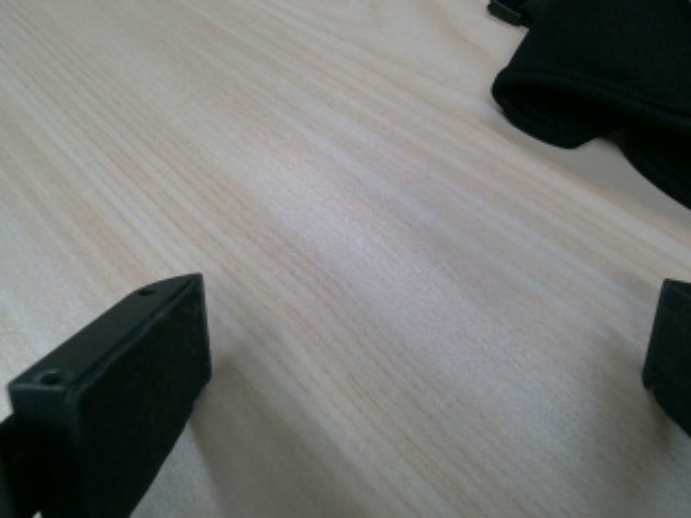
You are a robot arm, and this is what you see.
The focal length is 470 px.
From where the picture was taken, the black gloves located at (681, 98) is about 4 inches away.
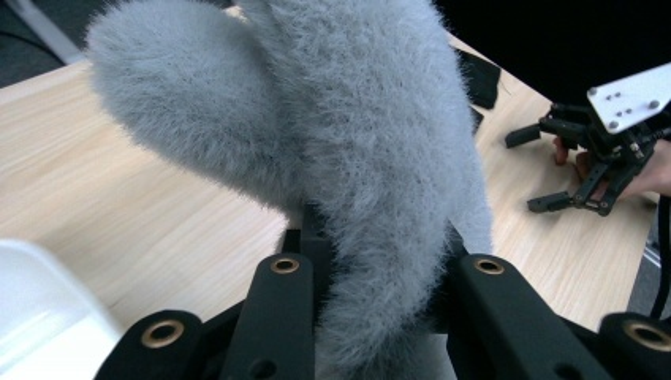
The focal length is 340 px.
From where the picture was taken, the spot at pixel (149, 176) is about 13 inches away.
